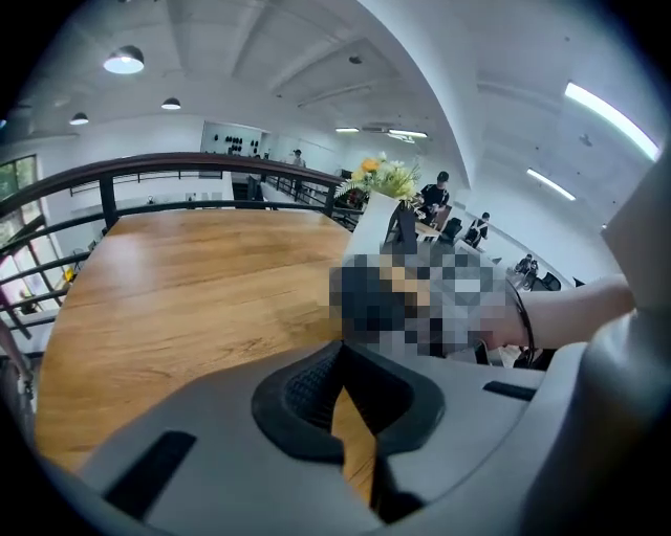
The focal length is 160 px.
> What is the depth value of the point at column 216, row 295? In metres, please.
0.265 metres
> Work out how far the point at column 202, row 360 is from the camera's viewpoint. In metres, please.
0.168 metres
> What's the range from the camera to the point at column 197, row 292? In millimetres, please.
251 millimetres
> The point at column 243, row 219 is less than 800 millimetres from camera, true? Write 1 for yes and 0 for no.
1
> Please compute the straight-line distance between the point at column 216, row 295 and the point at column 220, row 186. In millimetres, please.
5267 millimetres
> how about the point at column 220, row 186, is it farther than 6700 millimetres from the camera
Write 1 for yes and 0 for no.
0
